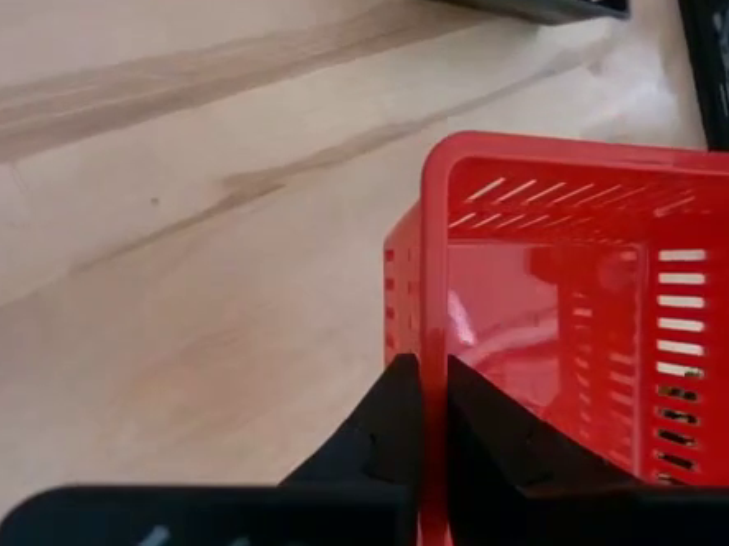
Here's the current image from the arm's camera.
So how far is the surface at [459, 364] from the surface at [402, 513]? About 0.066 m.
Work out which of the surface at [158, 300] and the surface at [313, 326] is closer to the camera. The surface at [158, 300].
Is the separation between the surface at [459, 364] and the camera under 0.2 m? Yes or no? Yes.
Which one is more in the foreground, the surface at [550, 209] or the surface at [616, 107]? The surface at [550, 209].
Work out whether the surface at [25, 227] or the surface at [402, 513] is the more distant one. The surface at [25, 227].
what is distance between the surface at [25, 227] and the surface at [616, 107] About 0.416 m.
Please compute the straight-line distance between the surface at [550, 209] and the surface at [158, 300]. About 0.162 m.
